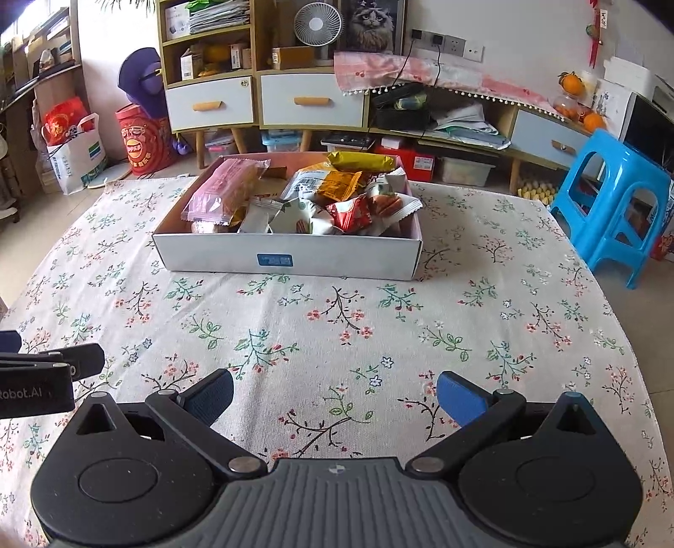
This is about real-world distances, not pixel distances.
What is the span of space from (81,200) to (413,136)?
1517 millimetres

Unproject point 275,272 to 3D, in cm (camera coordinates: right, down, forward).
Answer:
(-5.7, -2.3, 28.0)

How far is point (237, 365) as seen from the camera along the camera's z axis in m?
0.22

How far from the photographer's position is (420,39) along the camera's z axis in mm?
883

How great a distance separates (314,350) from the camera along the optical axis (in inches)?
9.05

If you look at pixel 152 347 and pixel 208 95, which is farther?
pixel 208 95

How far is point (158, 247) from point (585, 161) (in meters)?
1.26

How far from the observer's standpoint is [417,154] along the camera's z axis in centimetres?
103.3

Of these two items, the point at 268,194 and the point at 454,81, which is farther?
the point at 454,81

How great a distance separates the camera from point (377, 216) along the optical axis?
0.940 feet

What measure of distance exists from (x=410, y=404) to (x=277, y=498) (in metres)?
0.17

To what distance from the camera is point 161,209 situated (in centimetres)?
37.6

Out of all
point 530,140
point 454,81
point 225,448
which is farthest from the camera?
point 530,140

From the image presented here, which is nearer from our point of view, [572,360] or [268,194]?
[572,360]

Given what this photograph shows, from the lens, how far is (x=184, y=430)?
2.61 inches

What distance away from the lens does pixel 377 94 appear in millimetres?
883

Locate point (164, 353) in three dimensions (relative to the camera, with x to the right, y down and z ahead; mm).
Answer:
(-142, 45, 225)

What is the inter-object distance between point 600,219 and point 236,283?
1026 mm

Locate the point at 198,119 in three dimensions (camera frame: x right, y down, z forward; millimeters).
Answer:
(-535, -678, 964)

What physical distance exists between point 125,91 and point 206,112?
40.1 cm

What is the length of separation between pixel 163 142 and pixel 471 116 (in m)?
1.29

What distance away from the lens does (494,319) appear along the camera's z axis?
0.844 feet

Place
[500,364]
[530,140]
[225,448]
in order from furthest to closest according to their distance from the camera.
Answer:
[530,140] → [500,364] → [225,448]
